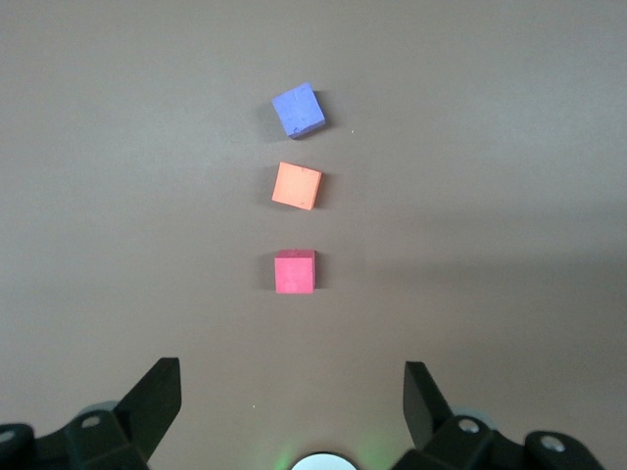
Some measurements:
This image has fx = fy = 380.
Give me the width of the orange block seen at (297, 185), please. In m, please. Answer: 0.065
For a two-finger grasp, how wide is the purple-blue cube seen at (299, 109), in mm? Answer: 61
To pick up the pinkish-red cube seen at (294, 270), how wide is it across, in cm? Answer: 6.6
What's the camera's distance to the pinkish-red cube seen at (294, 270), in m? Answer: 0.604
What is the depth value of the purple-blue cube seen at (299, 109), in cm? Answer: 55.9
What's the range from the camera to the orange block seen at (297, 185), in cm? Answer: 58.5
